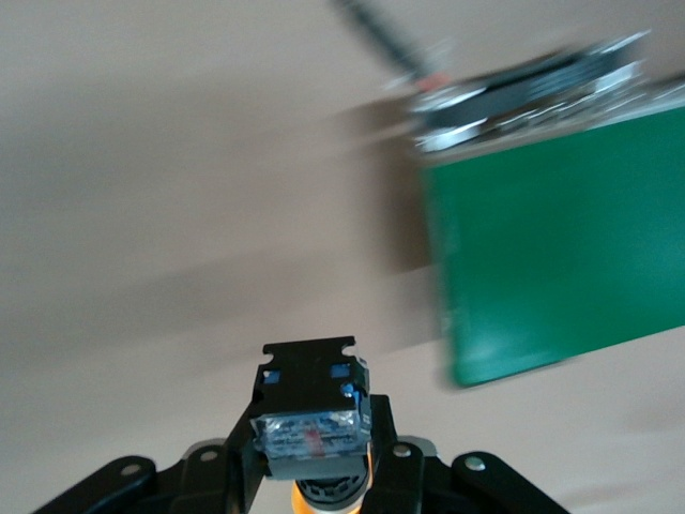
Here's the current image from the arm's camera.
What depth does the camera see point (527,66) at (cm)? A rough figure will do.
24 cm.
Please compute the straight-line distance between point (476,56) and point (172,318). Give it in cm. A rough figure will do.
25 cm.
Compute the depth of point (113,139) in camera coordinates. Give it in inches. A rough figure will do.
9 in.
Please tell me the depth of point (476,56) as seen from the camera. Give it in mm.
230 mm.
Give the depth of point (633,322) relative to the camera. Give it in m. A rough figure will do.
0.26 m.
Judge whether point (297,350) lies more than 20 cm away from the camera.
No.
